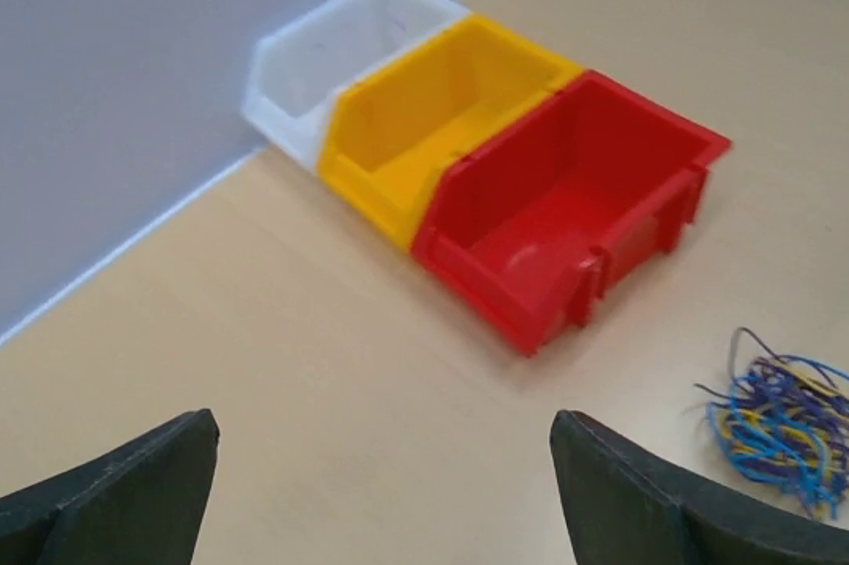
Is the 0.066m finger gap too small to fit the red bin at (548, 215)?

yep

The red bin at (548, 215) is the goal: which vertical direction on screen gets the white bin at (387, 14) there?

down

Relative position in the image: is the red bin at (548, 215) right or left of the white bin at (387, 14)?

right

